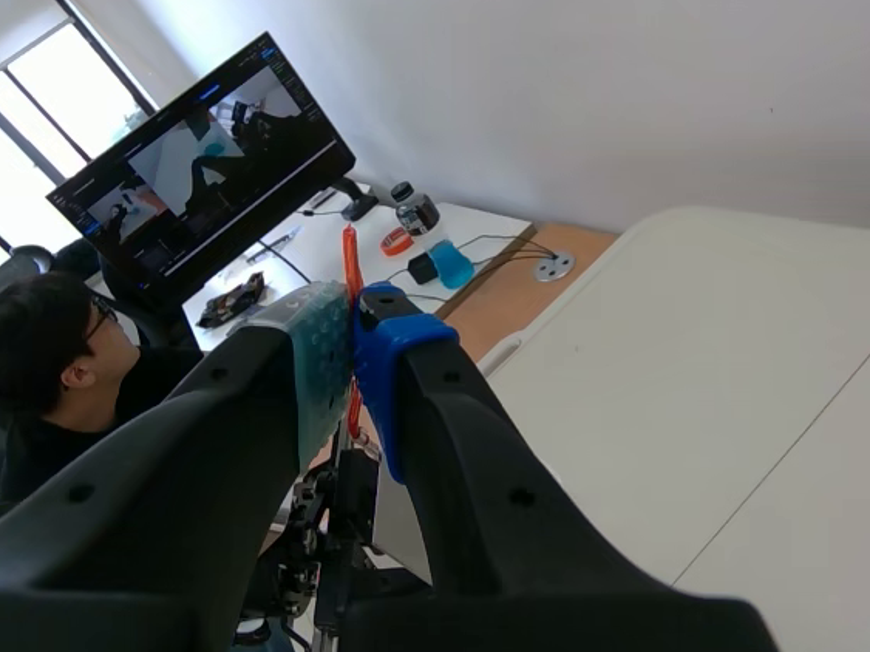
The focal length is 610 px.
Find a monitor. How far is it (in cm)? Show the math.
Pixel: (195, 186)
Endpoints: (104, 257), (313, 97)
Size in pixels = √((313 - 104)² + (257 - 97)²) = 263 px
Physical size ≈ 61.3 cm
Distance = focal length · physical size / size in pixels = 610 · 61.3 / 263 = 142.2 cm
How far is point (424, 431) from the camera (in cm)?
9.0
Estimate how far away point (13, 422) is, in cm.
103.1
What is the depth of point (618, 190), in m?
0.946
